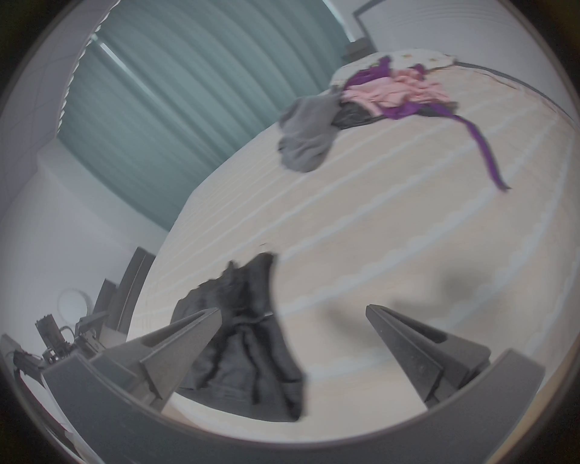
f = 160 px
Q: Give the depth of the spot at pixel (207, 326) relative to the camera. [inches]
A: 2.9 in.
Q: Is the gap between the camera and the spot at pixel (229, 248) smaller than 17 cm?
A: No.
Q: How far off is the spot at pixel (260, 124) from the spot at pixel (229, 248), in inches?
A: 55.1 in.
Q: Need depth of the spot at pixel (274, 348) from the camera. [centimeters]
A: 15.0 cm.
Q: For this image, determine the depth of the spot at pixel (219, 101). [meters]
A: 1.051 m.
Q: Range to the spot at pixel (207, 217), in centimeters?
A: 55.5 cm.
